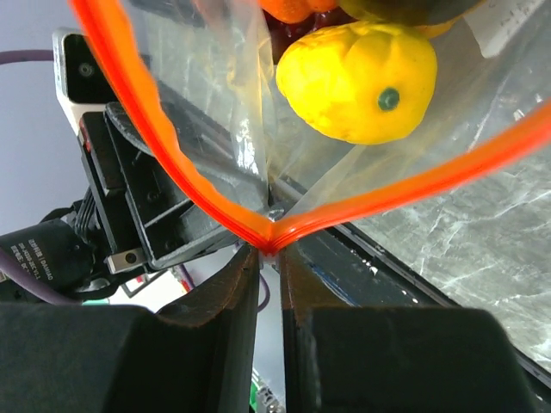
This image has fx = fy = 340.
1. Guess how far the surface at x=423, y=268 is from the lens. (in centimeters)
roughly 27.4 cm
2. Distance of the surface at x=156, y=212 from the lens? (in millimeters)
roughly 190 mm
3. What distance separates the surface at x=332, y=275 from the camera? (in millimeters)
roughly 370 mm
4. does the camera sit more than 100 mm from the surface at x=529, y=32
yes
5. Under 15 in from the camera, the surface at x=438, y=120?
yes
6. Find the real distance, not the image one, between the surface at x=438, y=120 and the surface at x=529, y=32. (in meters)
roughly 0.064 m
